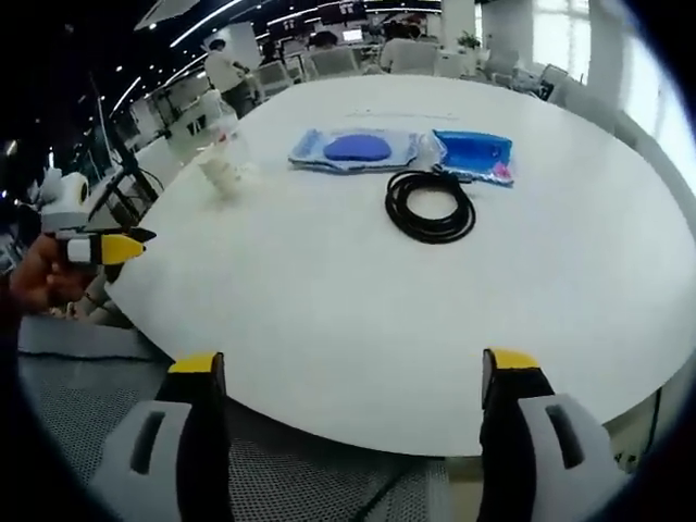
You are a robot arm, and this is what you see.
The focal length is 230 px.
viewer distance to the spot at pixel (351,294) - 21.2 cm
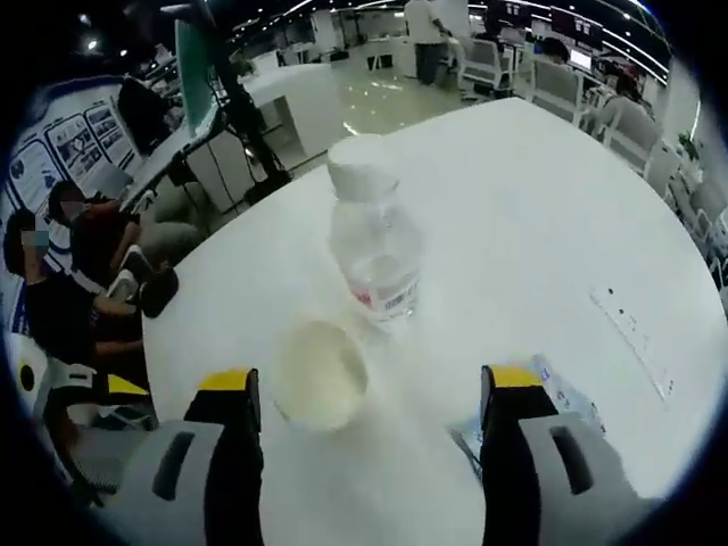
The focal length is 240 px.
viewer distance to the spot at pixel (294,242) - 45.8 cm
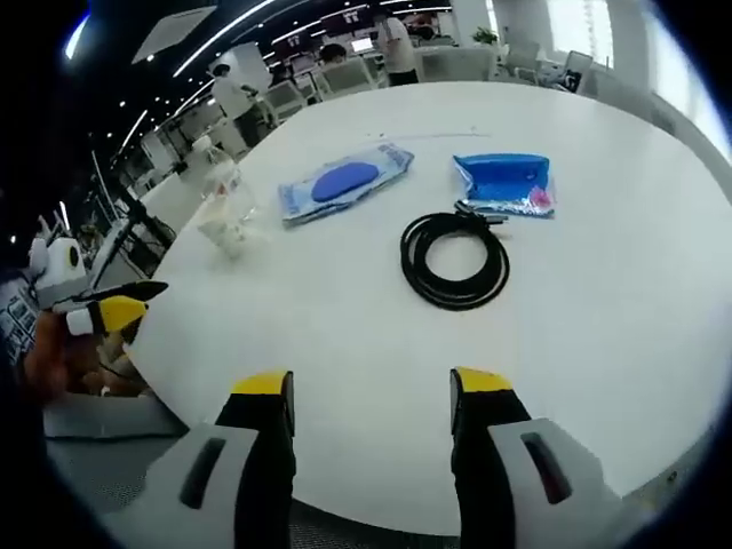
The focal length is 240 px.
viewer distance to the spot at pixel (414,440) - 14.8 cm
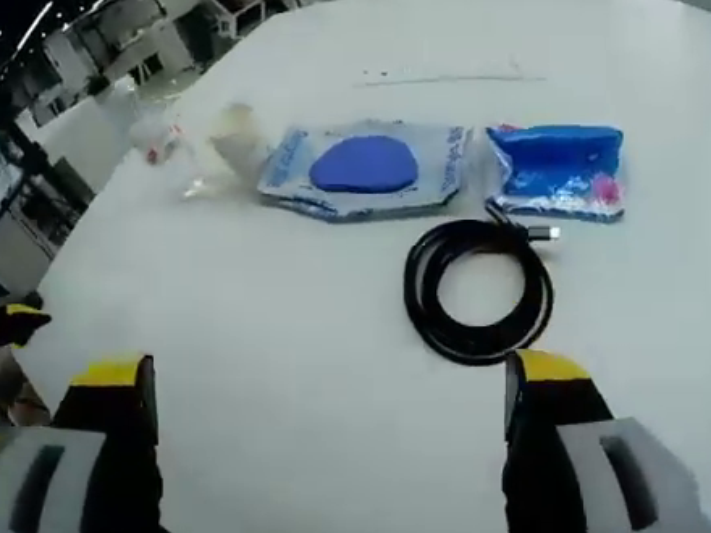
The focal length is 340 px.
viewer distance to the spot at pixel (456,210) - 28.0 cm
